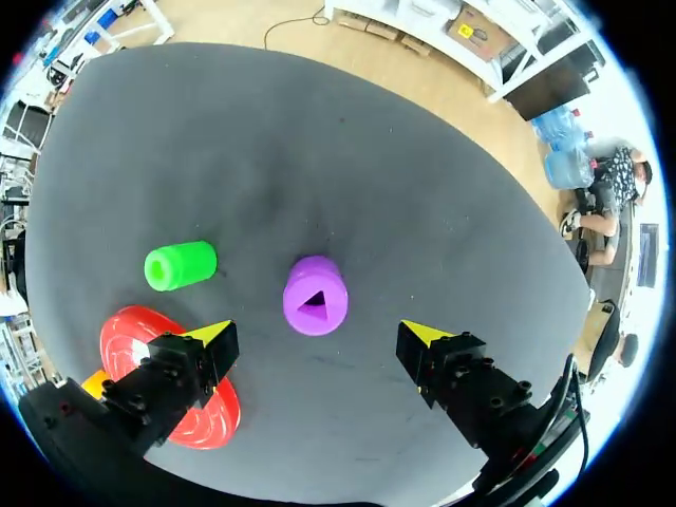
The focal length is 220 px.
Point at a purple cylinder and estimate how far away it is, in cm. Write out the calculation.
Position in the image: (315, 293)
Opposite edges: (283, 295), (348, 295)
Apparent span = 348 - 283 = 65 px
Physical span: about 3.0 cm
Depth = focal length * physical span / apparent span = 220 * 3.0 / 65 = 10.2 cm
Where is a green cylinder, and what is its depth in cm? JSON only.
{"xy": [174, 266], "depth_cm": 10.2}
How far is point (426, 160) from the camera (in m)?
0.15
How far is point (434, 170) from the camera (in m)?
0.15
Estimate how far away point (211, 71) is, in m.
0.14
